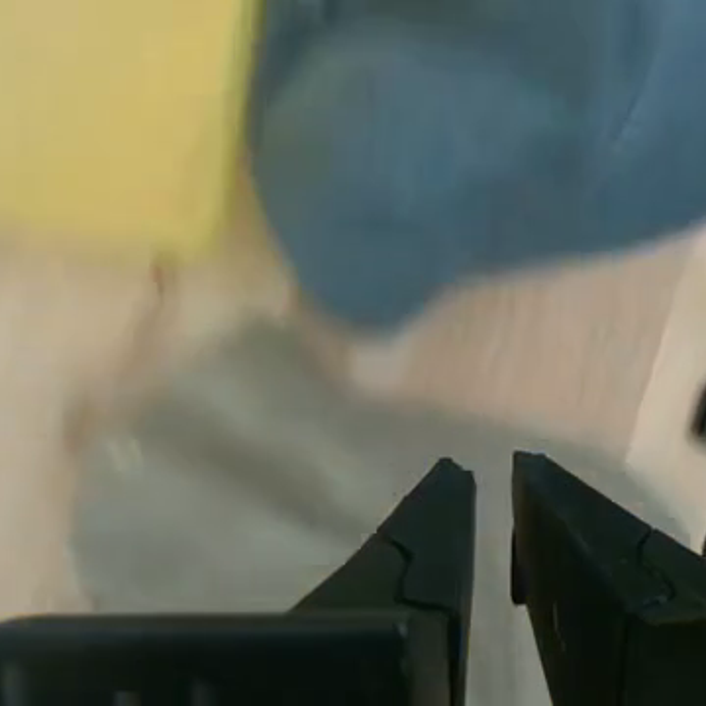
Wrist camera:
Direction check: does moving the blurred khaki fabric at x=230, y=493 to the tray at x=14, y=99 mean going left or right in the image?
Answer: left
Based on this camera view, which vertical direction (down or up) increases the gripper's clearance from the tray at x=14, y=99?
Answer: down
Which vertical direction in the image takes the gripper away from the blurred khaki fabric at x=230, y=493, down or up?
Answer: up
